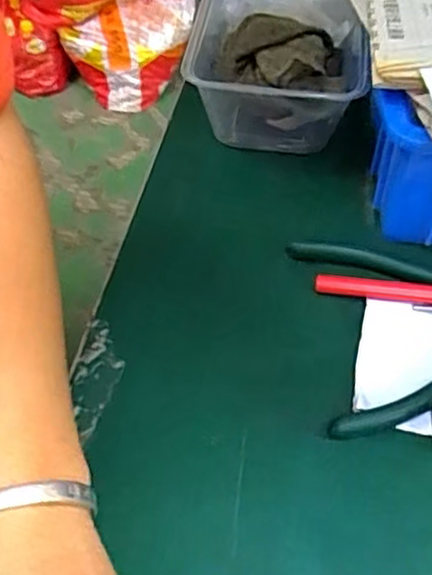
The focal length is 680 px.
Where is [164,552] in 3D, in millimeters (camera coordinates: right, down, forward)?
(-21, 109, 288)

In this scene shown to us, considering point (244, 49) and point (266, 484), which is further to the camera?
point (244, 49)

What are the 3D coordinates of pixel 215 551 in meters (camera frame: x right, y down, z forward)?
(0.000, 0.109, 0.289)

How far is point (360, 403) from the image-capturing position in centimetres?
32.4

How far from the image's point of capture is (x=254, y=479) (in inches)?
12.10

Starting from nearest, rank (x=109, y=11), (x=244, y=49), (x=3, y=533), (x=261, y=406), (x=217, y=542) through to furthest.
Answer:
(x=3, y=533)
(x=217, y=542)
(x=261, y=406)
(x=244, y=49)
(x=109, y=11)

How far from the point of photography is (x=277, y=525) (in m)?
0.295

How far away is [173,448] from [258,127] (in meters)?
0.220

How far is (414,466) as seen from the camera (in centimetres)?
30.9

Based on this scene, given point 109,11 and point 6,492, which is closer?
point 6,492

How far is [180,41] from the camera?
1.769 m

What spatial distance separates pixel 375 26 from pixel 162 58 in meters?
1.491

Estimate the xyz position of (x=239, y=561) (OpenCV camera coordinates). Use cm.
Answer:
(0.9, 11.2, 28.6)

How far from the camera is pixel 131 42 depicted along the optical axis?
177.1 cm

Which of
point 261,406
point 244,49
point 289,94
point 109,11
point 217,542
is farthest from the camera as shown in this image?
point 109,11

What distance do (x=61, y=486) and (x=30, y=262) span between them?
0.311 feet

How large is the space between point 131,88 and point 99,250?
567 millimetres

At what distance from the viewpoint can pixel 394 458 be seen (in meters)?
0.311

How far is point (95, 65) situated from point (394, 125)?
1596mm

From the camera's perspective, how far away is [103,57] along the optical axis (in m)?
1.754

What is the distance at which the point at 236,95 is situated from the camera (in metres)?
0.398

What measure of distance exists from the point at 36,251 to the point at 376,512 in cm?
18.2

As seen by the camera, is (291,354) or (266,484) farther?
(291,354)
